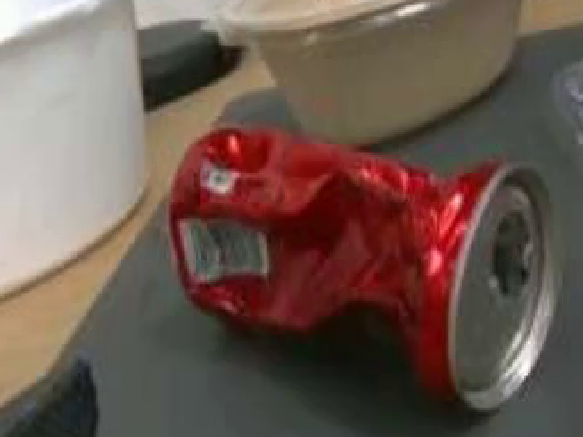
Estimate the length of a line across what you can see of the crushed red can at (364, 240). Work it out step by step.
True size ≈ 13.1 cm
Edge pixels: (175, 174), (555, 308)
Apparent size = √((555 − 175)² + (308 − 174)²) = 403 px
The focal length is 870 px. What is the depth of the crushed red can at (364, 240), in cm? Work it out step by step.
Depth = focal length × true size / apparent size = 870 × 13.1 / 403 = 28.3 cm
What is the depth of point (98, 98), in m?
0.41
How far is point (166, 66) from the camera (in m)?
0.64
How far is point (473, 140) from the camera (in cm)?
42.3
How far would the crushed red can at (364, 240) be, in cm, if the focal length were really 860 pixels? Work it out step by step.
Depth = focal length × true size / apparent size = 860 × 13.1 / 403 = 28.0 cm
